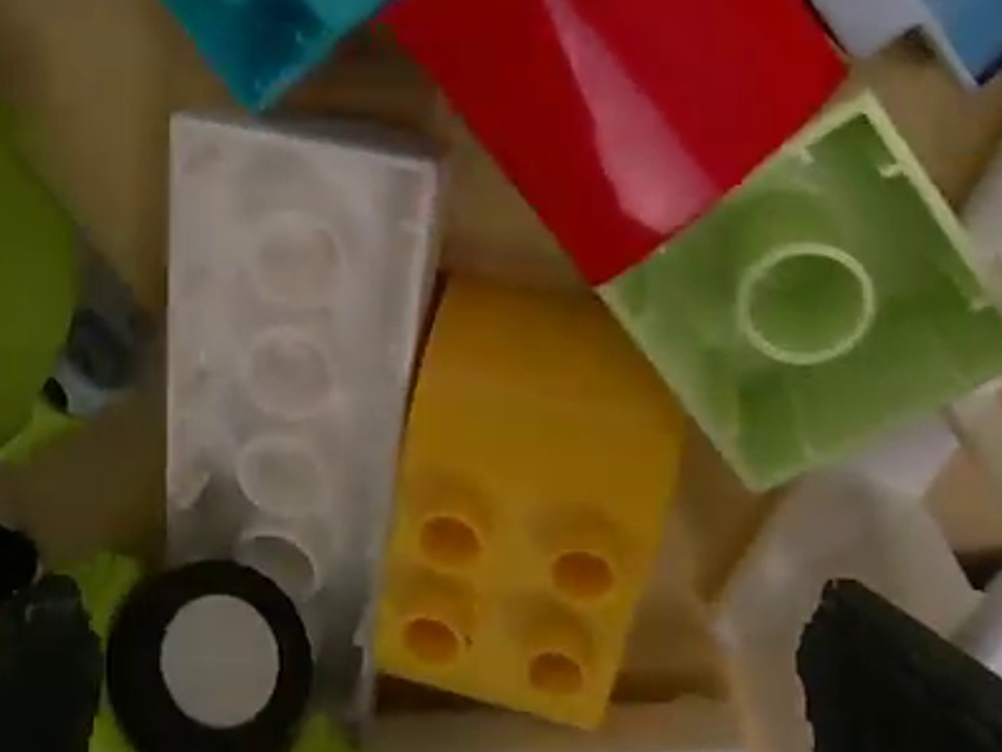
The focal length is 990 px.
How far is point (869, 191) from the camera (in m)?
0.10
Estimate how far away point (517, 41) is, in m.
0.09
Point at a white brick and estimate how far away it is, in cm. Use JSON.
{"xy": [292, 343], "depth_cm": 12.4}
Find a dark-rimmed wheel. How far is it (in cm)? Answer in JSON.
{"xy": [206, 672], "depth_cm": 12.7}
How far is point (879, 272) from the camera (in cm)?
9.9
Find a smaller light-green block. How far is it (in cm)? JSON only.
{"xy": [823, 289], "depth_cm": 10.0}
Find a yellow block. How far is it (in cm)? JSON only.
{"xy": [535, 495], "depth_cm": 11.8}
